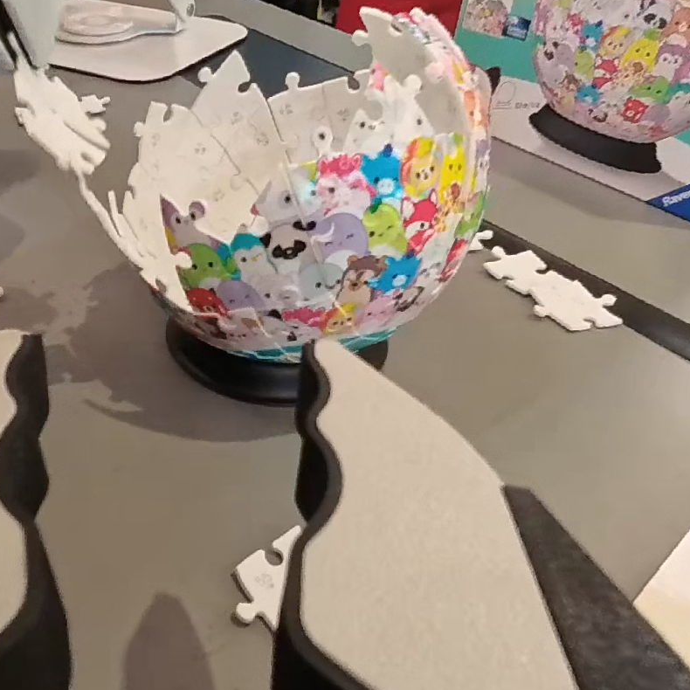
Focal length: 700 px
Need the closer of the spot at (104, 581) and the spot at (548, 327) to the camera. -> The spot at (104, 581).
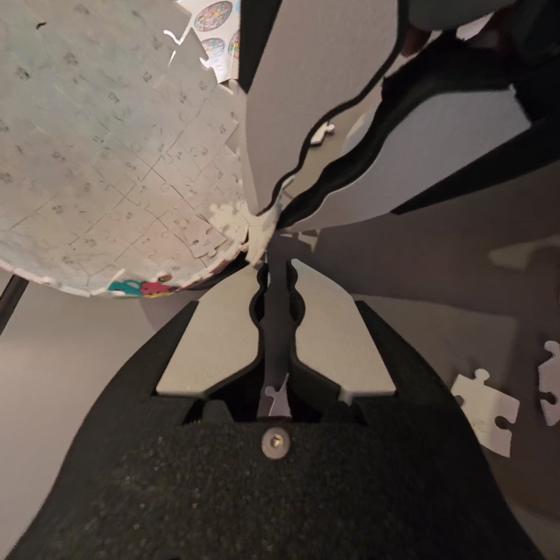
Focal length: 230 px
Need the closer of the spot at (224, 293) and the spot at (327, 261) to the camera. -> The spot at (224, 293).
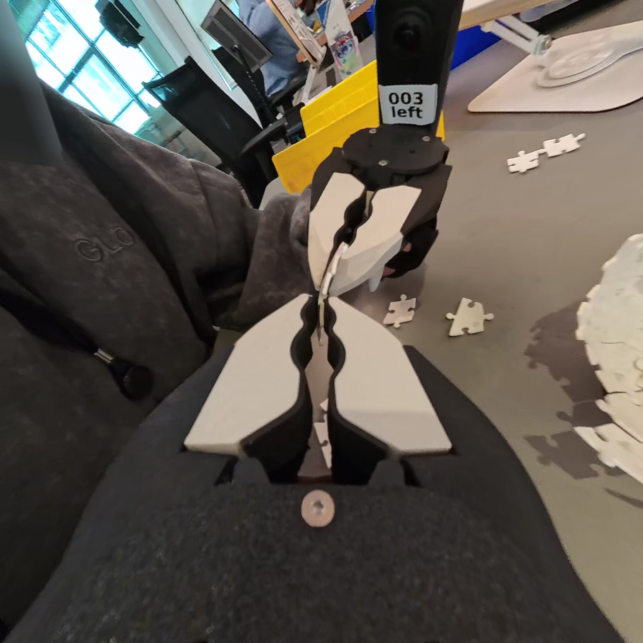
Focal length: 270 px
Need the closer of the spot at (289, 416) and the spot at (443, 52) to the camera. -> The spot at (289, 416).
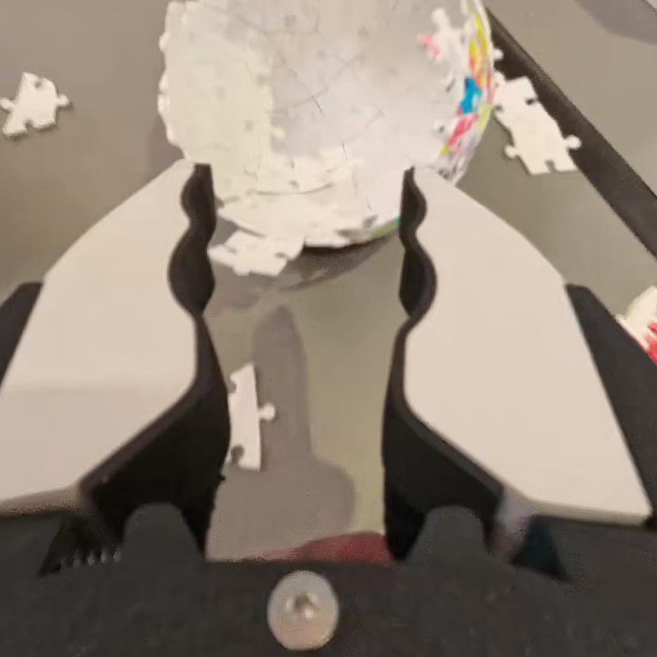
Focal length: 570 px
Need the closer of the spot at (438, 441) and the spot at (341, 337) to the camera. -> The spot at (438, 441).
